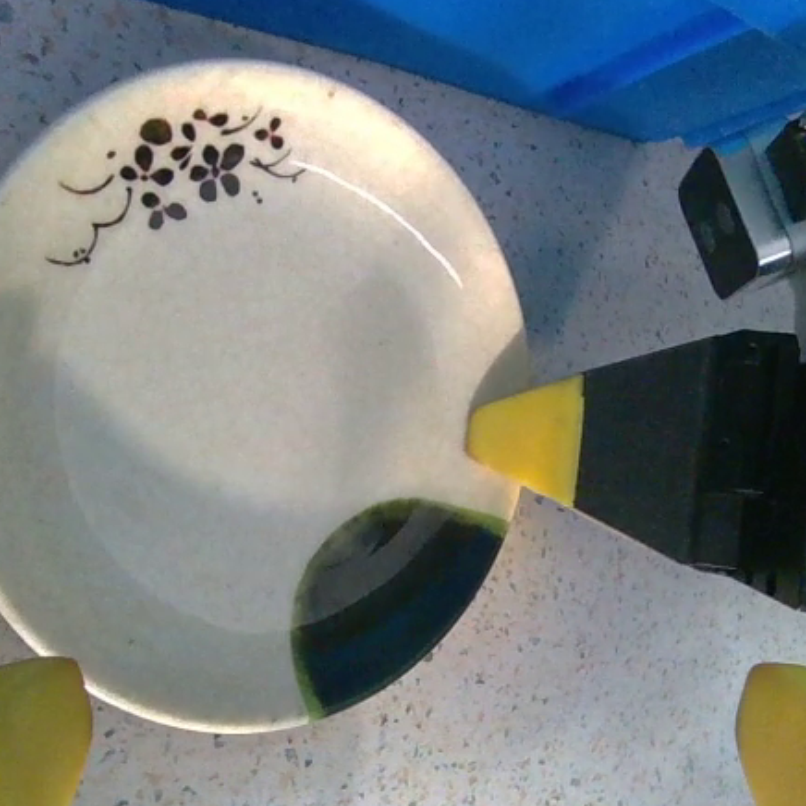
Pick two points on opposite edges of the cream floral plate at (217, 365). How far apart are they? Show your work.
Physical span: about 14.3 cm
Edges: (190, 63), (286, 727)
Span in the image = sqrt((286 - 190)^2 + (727 - 63)^2) = 671 px
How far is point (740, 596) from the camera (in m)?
0.34
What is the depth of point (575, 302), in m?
0.28
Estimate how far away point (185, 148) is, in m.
0.16
